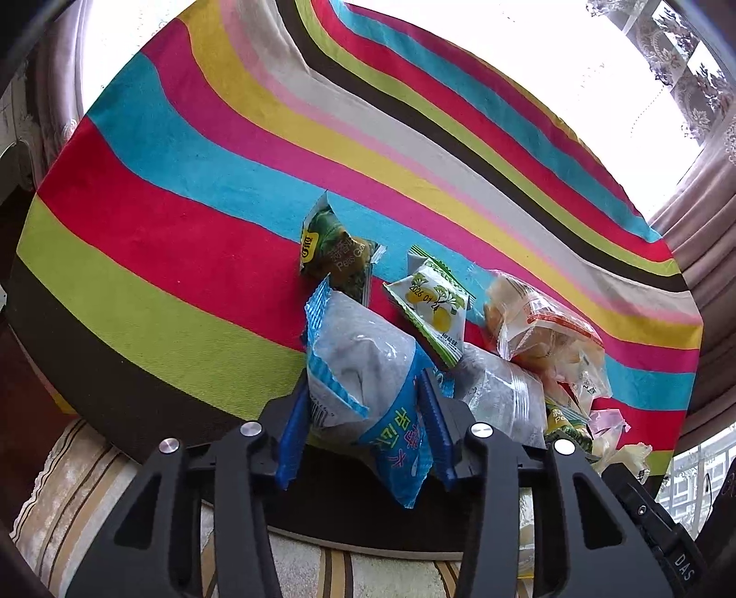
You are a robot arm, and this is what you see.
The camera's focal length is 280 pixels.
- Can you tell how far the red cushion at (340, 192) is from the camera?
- Not in the image.
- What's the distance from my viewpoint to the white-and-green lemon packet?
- 15.2 cm.
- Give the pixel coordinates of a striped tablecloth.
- (183, 229)
